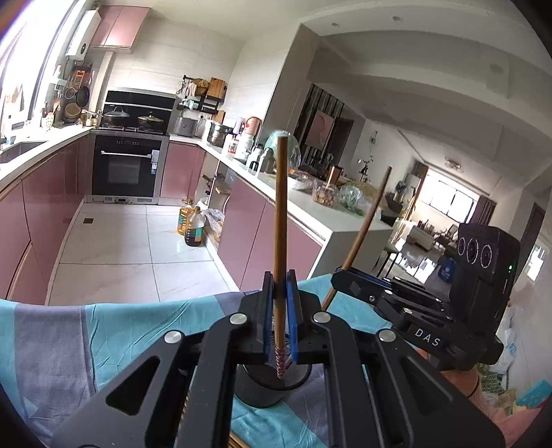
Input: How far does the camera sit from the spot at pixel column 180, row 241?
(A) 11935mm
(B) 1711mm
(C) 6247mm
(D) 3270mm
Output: B
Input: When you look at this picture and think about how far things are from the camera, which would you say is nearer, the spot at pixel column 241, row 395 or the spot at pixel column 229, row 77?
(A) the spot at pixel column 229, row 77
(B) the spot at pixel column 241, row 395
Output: B
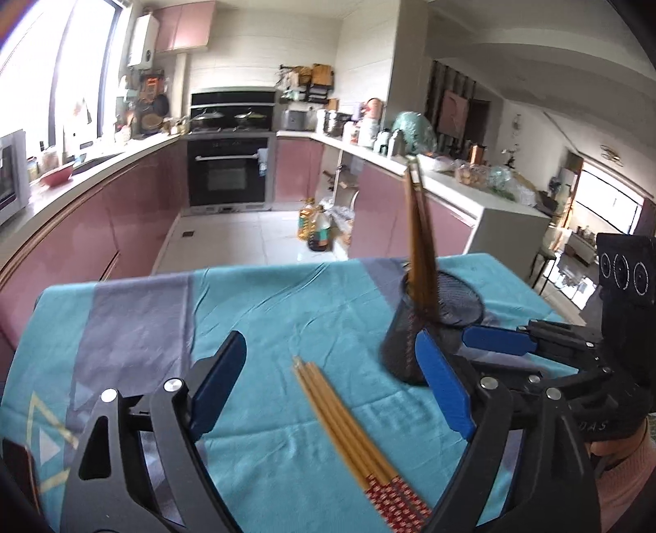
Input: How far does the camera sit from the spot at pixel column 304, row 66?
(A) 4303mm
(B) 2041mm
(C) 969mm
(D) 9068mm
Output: B
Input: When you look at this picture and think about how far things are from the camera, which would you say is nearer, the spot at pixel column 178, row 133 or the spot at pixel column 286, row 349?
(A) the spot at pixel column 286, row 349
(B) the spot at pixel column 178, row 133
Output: A
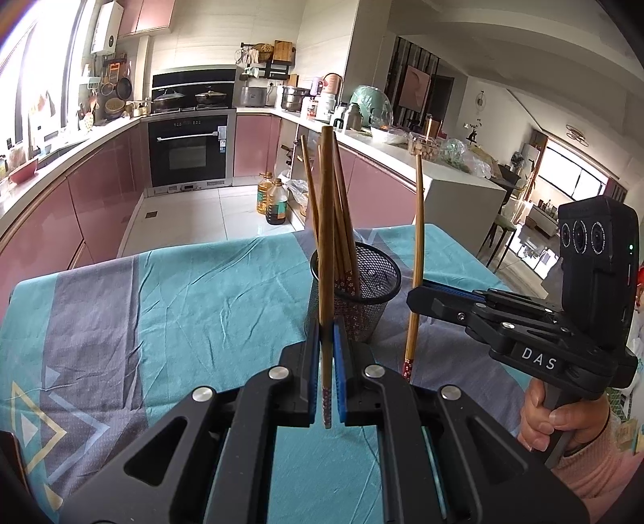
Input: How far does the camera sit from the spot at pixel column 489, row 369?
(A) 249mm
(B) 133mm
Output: A
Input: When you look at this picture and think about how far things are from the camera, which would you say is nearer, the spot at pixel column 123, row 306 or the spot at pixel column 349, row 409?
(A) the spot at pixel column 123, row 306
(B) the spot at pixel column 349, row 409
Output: B
